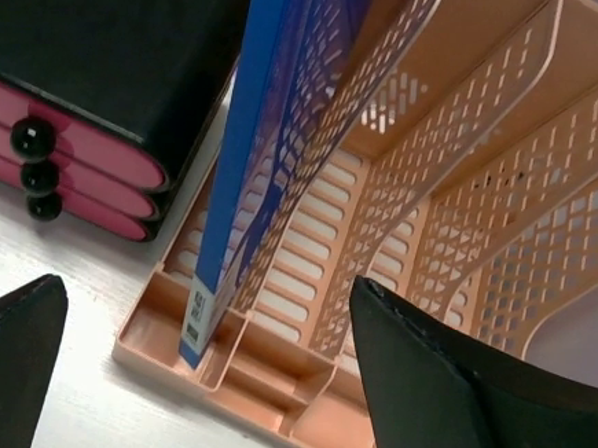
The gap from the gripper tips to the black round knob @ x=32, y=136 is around 10 in.
